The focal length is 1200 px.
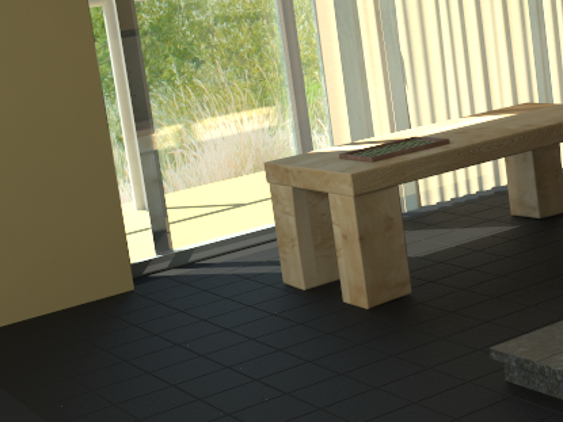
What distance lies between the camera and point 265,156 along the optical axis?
4557 mm

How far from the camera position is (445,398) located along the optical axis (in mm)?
2722

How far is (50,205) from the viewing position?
400cm

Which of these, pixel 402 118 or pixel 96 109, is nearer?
pixel 96 109

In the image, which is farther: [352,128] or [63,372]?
[352,128]

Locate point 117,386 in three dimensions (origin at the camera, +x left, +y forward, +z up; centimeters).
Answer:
(41, 319, -44)

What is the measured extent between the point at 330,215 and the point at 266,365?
0.80m

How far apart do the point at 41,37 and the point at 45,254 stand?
2.29 ft

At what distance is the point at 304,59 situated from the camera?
4626 millimetres

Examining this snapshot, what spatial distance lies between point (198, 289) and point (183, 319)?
13.2 inches

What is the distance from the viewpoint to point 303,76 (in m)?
4.59

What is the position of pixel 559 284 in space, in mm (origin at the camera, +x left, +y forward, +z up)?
(-803, 3440, -214)

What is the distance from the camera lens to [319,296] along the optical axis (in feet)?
12.2

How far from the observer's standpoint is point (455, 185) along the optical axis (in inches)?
187

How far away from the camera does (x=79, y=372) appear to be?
336cm

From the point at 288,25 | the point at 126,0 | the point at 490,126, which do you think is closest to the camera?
the point at 490,126

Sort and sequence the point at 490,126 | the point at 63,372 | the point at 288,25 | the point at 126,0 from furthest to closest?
the point at 288,25 > the point at 126,0 > the point at 490,126 > the point at 63,372

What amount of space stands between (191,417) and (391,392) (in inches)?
18.4

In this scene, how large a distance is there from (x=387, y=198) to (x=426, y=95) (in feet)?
4.10

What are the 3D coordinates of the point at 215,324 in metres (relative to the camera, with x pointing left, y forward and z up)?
(0.19, 3.60, -0.33)

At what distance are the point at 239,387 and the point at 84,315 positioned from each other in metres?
1.05

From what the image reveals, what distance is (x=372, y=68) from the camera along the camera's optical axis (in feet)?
14.8

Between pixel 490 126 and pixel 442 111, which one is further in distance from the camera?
pixel 442 111
